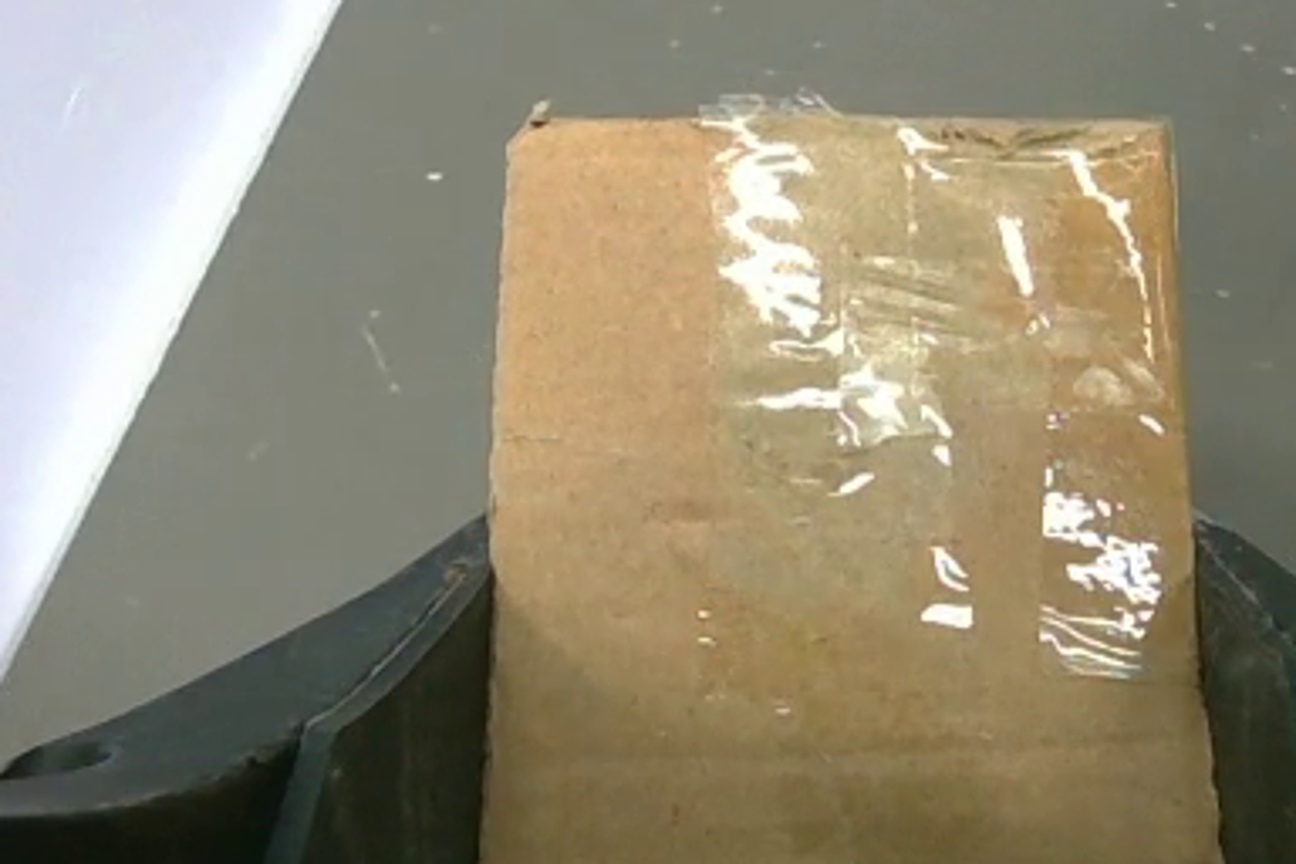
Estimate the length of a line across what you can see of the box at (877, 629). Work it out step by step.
True size ~ 5.8 cm
Endpoints: (497, 629), (1193, 629)
Apparent size = 1193 - 497 = 696 px
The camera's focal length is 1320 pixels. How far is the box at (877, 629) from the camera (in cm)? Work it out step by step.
Depth = focal length * true size / apparent size = 1320 * 5.8 / 696 = 11.0 cm
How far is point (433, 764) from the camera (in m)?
0.095
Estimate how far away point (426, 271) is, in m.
0.538
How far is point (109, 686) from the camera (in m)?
0.553
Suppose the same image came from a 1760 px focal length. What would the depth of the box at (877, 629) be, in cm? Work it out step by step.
Depth = focal length * true size / apparent size = 1760 * 5.8 / 696 = 14.7 cm
